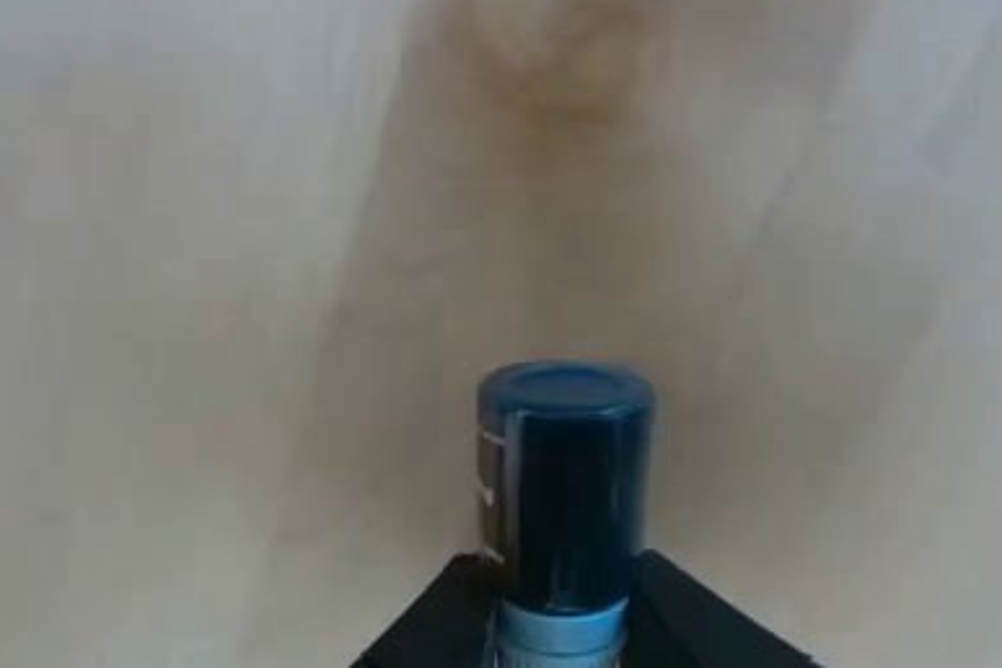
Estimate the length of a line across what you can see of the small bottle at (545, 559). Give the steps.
Actual size ~ 1.6 cm
Edges: (488, 559), (635, 559)
Apparent size = 635 - 488 = 147 px
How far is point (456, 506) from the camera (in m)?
0.11
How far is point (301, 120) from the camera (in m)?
0.10
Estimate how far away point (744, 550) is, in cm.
11.6
